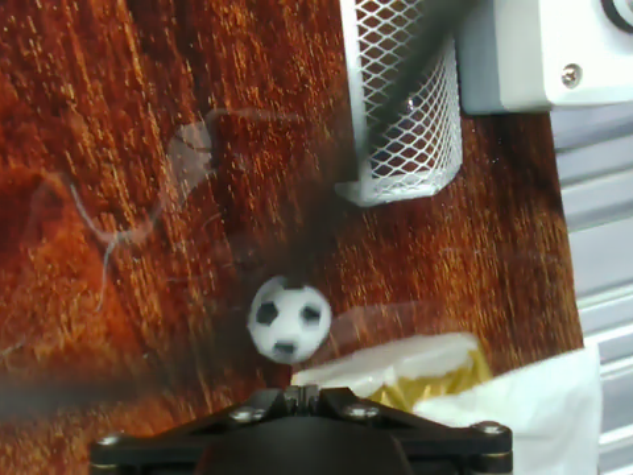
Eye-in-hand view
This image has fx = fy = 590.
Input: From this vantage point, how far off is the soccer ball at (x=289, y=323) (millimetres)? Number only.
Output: 275
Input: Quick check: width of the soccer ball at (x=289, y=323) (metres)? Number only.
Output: 0.037
